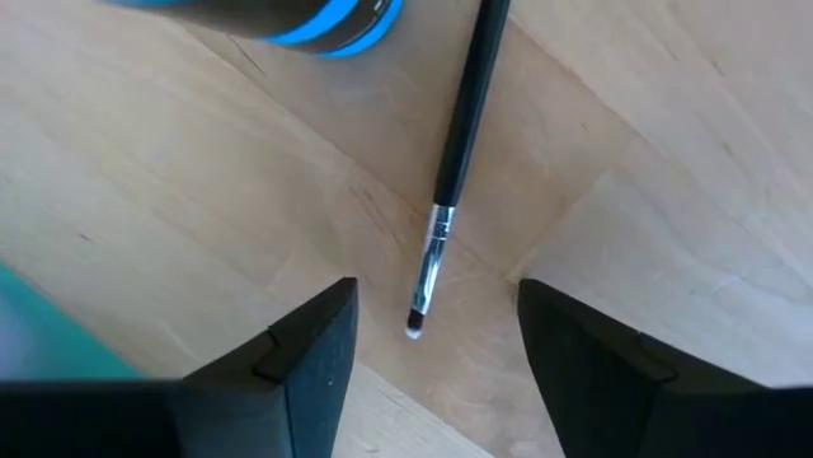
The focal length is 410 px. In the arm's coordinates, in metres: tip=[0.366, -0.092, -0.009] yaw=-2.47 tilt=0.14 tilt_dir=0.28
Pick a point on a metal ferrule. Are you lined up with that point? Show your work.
Metal ferrule: pixel (441, 218)
Where the gripper would land: (444, 292)
Error right in the image ≈ -0.001 m
Error up in the image ≈ 0.021 m
Image right, in the arm's axes = (cos(yaw), sin(yaw)) = (cos(-2.47), sin(-2.47)) = (-0.783, -0.622)
Image up, in the arm's axes = (-sin(yaw), cos(yaw)) = (0.622, -0.783)
Move = error right × image right + error up × image up = -0.001 × (-0.783, -0.622) + 0.021 × (0.622, -0.783) = (0.014, -0.016) m
Goal = tip + move = (0.366, -0.092) + (0.014, -0.016) = (0.380, -0.108) m
Length of the move = √(0.014² + (-0.016)²) = 0.021 m
Lined up (within 0.02 m)? 0.021 ≥ 0.02, so no
